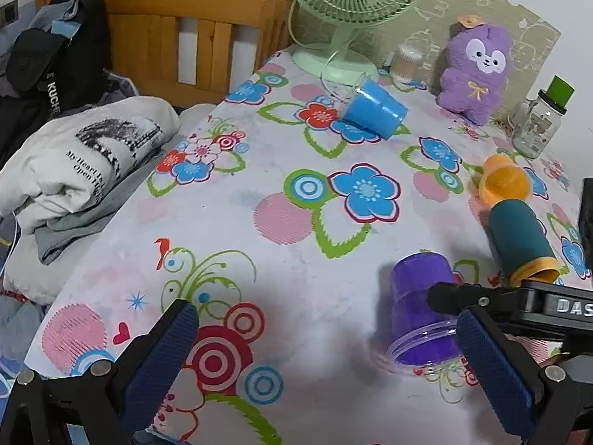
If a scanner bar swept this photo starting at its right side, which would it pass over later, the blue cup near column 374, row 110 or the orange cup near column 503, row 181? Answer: The blue cup
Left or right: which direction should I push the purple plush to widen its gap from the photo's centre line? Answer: Right
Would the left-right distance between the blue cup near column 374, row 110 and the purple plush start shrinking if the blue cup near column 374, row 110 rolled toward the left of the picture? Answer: No
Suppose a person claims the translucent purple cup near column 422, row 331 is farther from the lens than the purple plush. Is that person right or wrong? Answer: Wrong
